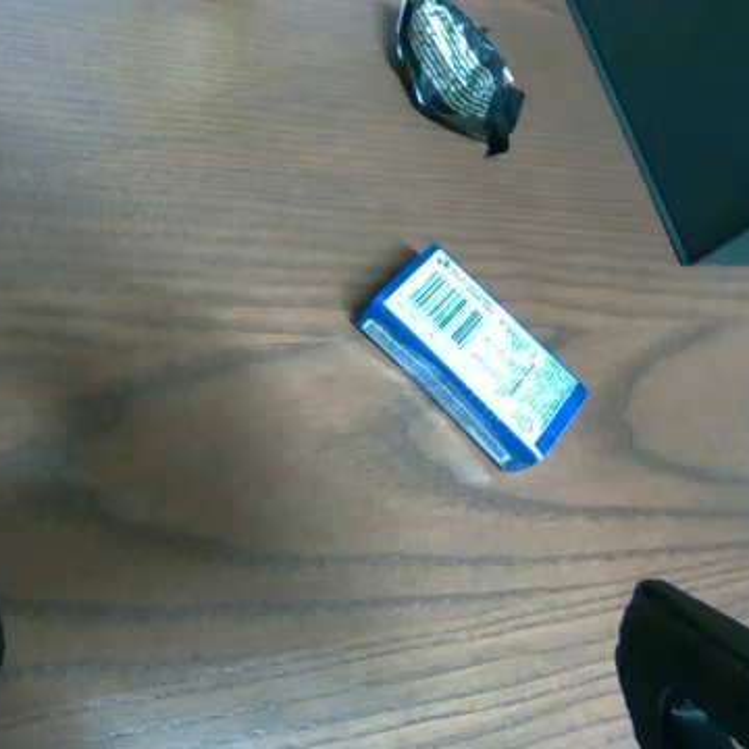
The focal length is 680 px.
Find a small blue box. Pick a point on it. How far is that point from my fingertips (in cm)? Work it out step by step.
Where the fingertips would meet: pixel (298, 615), depth ≈ 9.5 cm
Small blue box: pixel (440, 325), depth ≈ 22.5 cm
Ahead = object depth - fingertip depth = 22.5 - 9.5 = 13.0 cm
Right of the fingertips ≈ 4.6 cm
Down from the fingertips ≈ -5.0 cm
Distance = √(ahead² + right² + down²) = √(13.0² + 4.6² + (-5.0)²) = 14.7 cm
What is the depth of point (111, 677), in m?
0.178
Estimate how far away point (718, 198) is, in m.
0.290
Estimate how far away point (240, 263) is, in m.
0.236
